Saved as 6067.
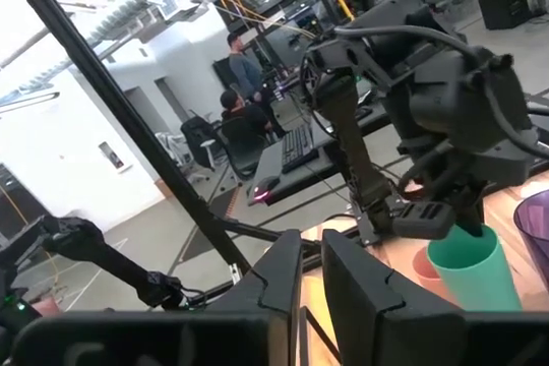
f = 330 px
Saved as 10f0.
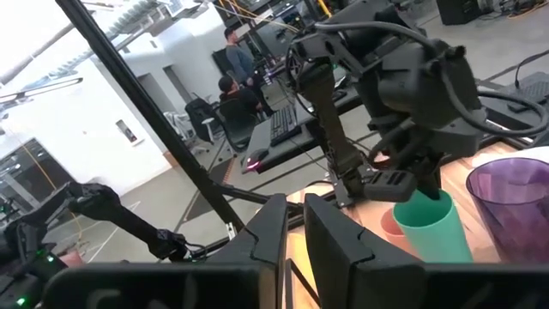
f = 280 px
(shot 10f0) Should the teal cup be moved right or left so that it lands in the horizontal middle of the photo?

Left.

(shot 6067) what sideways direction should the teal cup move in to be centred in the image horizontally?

Left.

